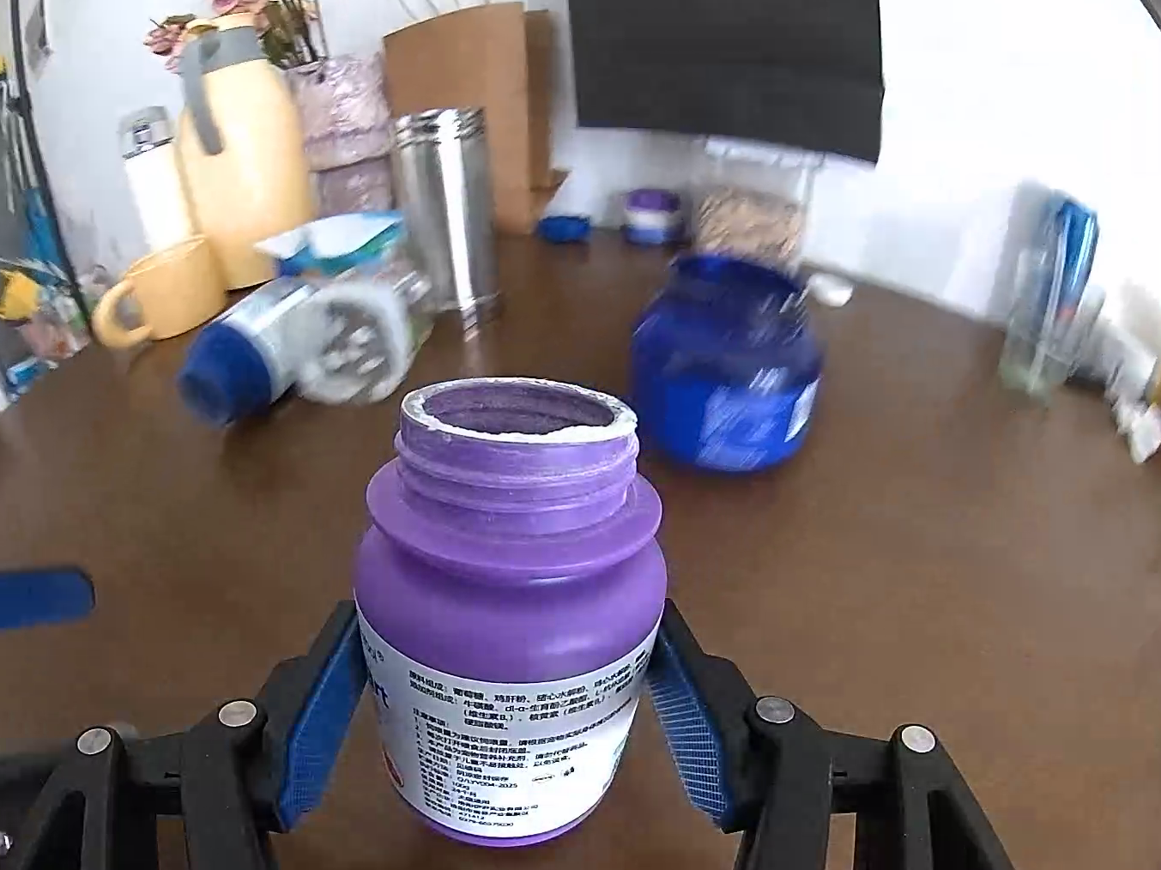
Prompt: In a frame centered on the blue jar with image x pointing right, is the x coordinate of the yellow jug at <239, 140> positive or negative?
Response: negative

Prompt: If a robot that mixes up left and right were told to grab the one on the right in this view, which of the purple bottle at <511, 570> or the yellow jug would it grab?
Response: the yellow jug

Prompt: Suppose each object is pasted where the other one was. Is the blue jar now to the right or left of the purple bottle at <511, 570>?
Response: left

Prompt: Pulled directly away from the camera, would the blue jar lead the way ahead of the purple bottle at <511, 570>?
Response: yes

Prompt: If two balls were rolled at equal speed straight from the camera, one to the blue jar and one to the yellow jug, which object would be hit first, the blue jar or the yellow jug?
Response: the blue jar

Prompt: Would a line sliding down from the top of the photo reach the blue jar before the purple bottle at <511, 570>?
Response: yes

